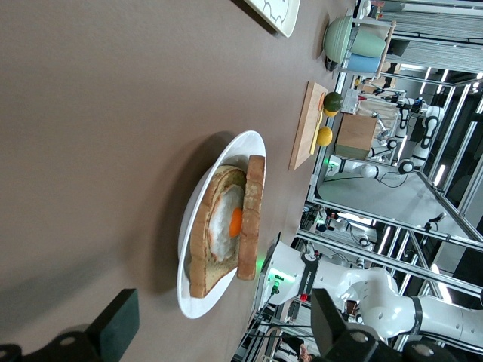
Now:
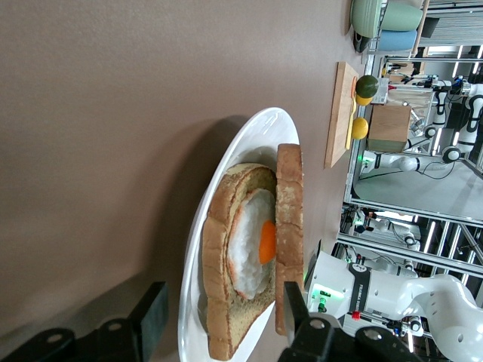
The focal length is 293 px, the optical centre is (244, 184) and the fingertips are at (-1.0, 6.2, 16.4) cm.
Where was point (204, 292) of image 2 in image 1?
[189, 253]
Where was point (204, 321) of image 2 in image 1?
[188, 273]
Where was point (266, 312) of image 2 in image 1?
[230, 274]
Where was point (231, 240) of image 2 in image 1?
[212, 217]
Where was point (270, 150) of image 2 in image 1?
[244, 157]
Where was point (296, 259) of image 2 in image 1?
[254, 233]
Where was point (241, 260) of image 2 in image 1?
[217, 232]
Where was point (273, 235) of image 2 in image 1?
[240, 217]
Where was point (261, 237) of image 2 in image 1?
[232, 218]
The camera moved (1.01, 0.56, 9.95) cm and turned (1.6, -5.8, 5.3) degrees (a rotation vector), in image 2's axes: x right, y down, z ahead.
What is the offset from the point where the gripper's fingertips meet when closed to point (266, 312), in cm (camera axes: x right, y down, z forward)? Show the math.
Same point in image 1: (230, 274)
Lens distortion: small
With the camera's turn undone = (230, 274) rotated by (-1.6, 5.8, -5.3) degrees = (269, 283)
Shift in y = 283 - 312 = -29 px
Pixels from centre = 283 - 184 = 99 px
Depth = (focal length * move down - pixels from centre * move ahead) / shift = (293 * 0.56 - 99 * 9.95) / (-29) = (164.08 - 985.05) / (-29) = -820.97 / (-29) = 28.3 cm
Right of the camera = (x - centre x) * depth / focal length = (266 - 244) * 28.3 / 293 = 2.1 cm
Down from the camera = (y - centre y) * depth / focal length = (312 - 184) * 28.3 / 293 = 12.4 cm
From the fingertips = (right, down, depth) - fingertips = (2.1, 12.4, 28.3) - (-1.0, 6.2, 16.4) = (3.1, 6.2, 11.9) cm
Between the fingers? no
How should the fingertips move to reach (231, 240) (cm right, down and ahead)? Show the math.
Same point in image 1: (212, 217)
Lens distortion: small
With the camera's turn undone = (212, 217) rotated by (-1.6, 5.8, -5.3) degrees = (245, 227)
Shift in x = 245 - 231 = 14 px
Pixels from centre = 245 - 244 = 1 px
Depth = (focal length * move right - pixels from centre * move ahead) / shift = (293 * 1.01 - 1 * 9.95) / 14 = (295.93 - 9.95) / 14 = 285.98 / 14 = 20.4 cm
Right of the camera = (x - centre x) * depth / focal length = (231 - 244) * 20.4 / 293 = -0.9 cm
Down from the camera = (y - centre y) * depth / focal length = (240 - 184) * 20.4 / 293 = 3.9 cm
From the fingertips = (right, down, depth) - fingertips = (-0.9, 3.9, 20.4) - (-1.0, 6.2, 16.4) = (0.1, -2.3, 4.0) cm
Between the fingers? no
